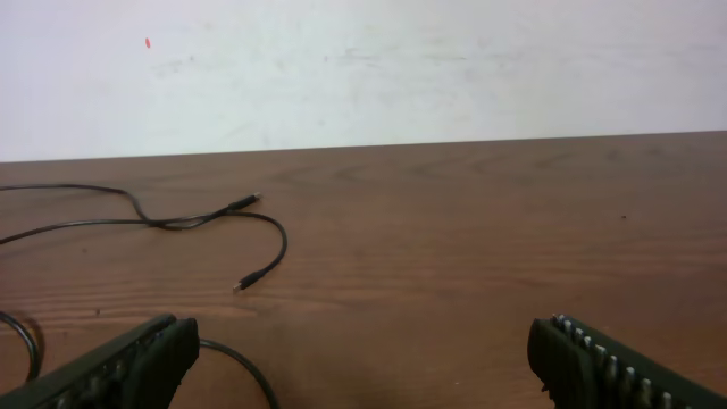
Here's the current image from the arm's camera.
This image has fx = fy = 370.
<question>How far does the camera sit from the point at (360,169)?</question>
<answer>548 mm</answer>
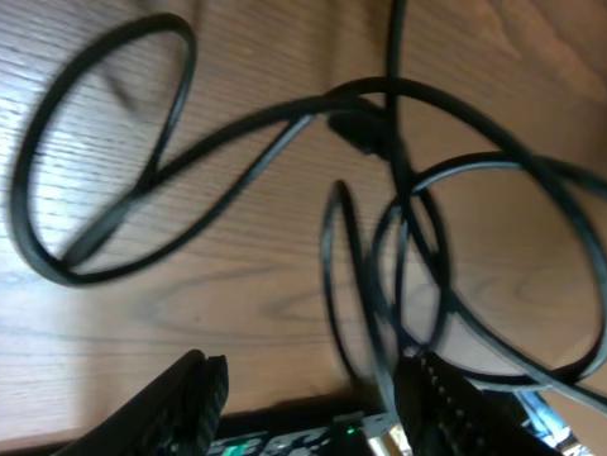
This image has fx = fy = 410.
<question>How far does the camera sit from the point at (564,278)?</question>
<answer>511 mm</answer>
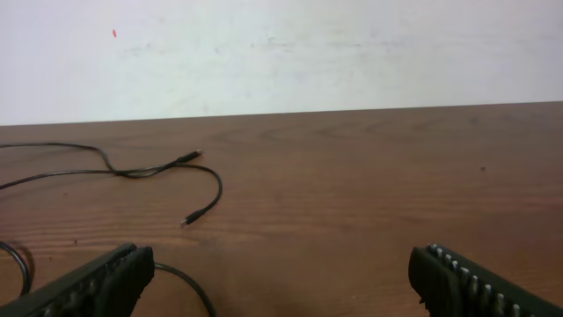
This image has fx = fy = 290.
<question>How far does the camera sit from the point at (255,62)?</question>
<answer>560 mm</answer>
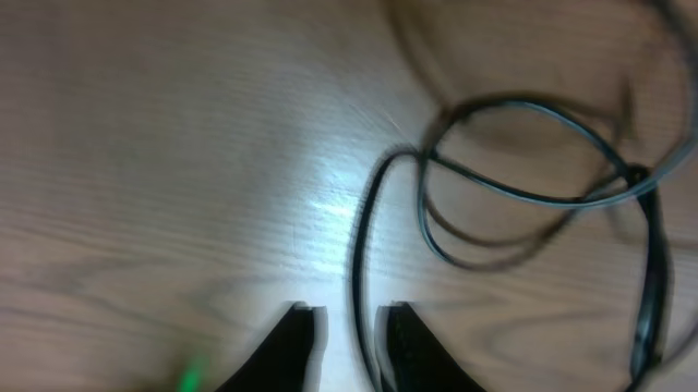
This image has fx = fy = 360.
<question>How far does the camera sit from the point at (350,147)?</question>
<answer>183 mm</answer>
